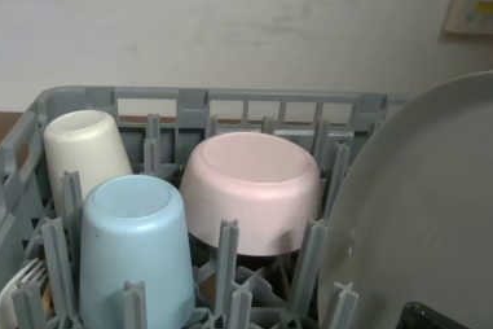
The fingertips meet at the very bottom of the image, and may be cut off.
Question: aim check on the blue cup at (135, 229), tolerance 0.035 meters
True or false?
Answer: False.

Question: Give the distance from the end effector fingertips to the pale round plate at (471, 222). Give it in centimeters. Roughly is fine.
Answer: Approximately 17 centimeters.

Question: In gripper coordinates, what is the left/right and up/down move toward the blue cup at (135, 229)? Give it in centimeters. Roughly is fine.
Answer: Left: 3 centimeters and down: 5 centimeters.

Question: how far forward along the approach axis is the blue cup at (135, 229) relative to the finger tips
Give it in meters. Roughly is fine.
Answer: Approximately 0.12 meters.

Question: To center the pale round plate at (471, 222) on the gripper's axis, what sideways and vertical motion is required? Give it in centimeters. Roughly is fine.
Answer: Right: 13 centimeters and down: 4 centimeters.

